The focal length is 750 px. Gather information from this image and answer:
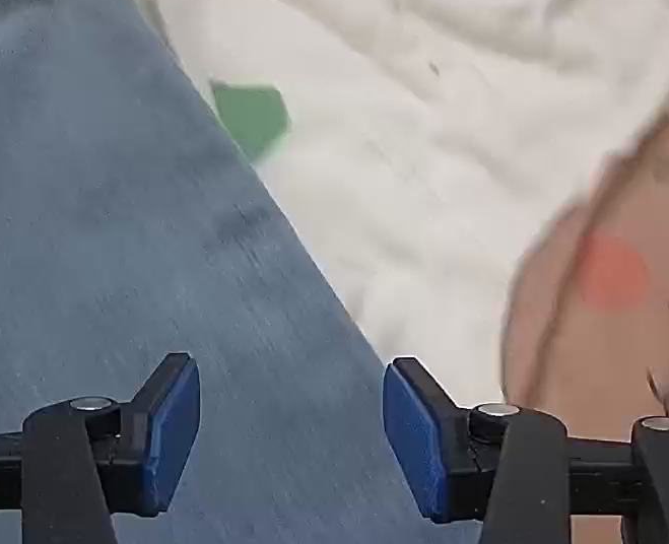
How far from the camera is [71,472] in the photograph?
0.08m

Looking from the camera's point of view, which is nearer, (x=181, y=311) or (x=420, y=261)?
(x=181, y=311)

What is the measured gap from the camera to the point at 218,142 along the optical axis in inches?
11.36

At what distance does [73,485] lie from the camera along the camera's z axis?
78mm

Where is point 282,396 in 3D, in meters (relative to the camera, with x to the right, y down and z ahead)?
(-0.018, 0.045, 0.267)

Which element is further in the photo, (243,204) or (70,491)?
(243,204)

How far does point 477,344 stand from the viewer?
303 mm

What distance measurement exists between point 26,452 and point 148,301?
201 millimetres

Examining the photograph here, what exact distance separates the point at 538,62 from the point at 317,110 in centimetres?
12.0

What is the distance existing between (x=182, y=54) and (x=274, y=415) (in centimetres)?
19.1

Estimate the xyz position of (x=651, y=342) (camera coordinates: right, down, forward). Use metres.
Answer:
(0.136, 0.033, 0.302)

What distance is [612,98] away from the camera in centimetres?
35.9

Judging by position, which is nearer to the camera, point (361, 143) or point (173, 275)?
point (173, 275)

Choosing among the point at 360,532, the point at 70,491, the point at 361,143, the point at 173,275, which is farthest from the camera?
the point at 361,143

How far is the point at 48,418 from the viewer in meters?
0.09

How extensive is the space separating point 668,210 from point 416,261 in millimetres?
126

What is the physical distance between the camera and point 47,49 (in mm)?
313

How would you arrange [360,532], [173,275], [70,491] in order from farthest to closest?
[173,275]
[360,532]
[70,491]

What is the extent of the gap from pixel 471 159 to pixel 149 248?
0.15 meters

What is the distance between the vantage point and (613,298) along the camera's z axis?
0.31m

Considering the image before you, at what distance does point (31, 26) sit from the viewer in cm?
31.5

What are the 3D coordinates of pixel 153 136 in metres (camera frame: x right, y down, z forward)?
(-0.074, -0.055, 0.298)

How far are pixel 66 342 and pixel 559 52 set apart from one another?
280mm
